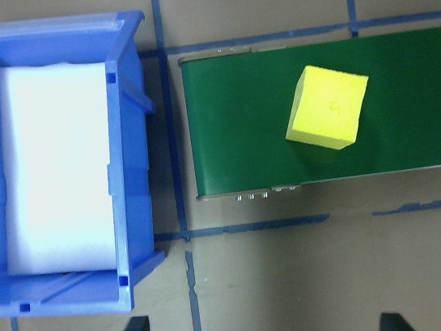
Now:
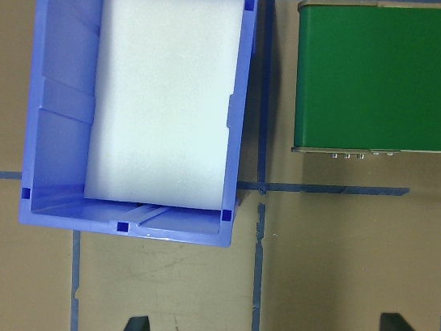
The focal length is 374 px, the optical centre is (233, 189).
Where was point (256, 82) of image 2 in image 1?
[162, 135]
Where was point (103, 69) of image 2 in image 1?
[8, 148]
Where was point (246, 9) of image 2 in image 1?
[109, 82]
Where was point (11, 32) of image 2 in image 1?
out of view
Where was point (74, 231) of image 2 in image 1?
hidden
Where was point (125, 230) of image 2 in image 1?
[28, 310]
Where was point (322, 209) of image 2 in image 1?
[247, 247]
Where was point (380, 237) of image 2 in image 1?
[309, 266]
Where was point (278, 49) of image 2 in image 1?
[179, 100]
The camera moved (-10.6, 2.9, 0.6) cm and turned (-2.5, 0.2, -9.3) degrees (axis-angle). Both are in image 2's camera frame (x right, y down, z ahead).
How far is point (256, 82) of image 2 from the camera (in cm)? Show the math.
In image 1: (162, 135)
Lens distortion: small
Without the rotation = (162, 135) rotated by (2.5, -0.2, 9.3) degrees = (171, 107)
Disparity in x = 171 − 256 = -85 px
Pixels from centre = 171 − 233 = -62 px
Depth = (focal length × move right − pixels from centre × move ahead) / disparity = (374 × (-10.6) − (-62) × 0.6) / (-85) = (-3964.4 − (-37.2)) / (-85) = -3927.2 / (-85) = 46.2 cm
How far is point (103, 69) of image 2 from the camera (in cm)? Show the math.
In image 1: (8, 148)
Lens distortion: small
Without the rotation = (8, 148) rotated by (2.5, -0.2, 9.3) degrees = (15, 95)
Disparity in x = 15 − 103 = -88 px
Pixels from centre = 15 − 233 = -218 px
Depth = (focal length × move right − pixels from centre × move ahead) / disparity = (374 × (-10.6) − (-218) × 0.6) / (-88) = (-3964.4 − (-130.8)) / (-88) = -3833.6 / (-88) = 43.6 cm
